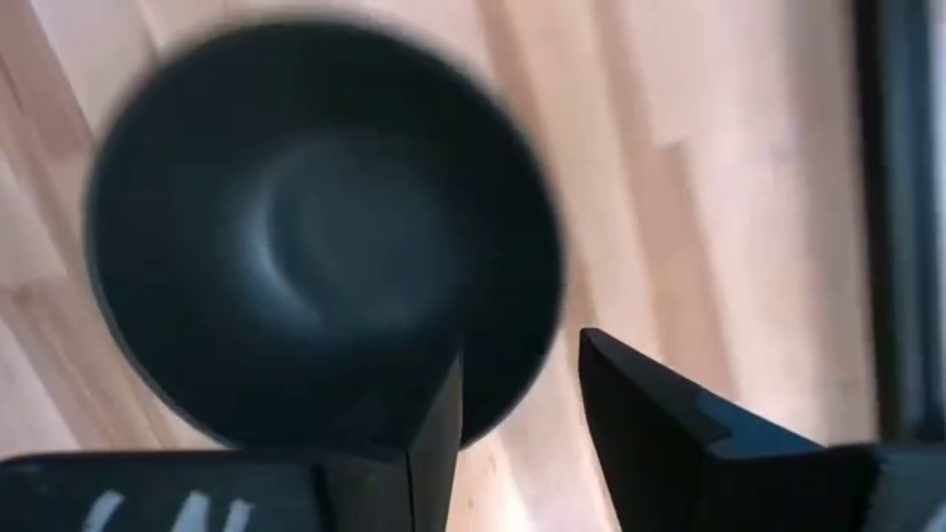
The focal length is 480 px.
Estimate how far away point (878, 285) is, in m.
0.22
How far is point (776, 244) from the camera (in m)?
0.23
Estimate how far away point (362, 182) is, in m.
0.20
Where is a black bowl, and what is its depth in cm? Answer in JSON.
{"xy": [318, 235], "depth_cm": 20.4}
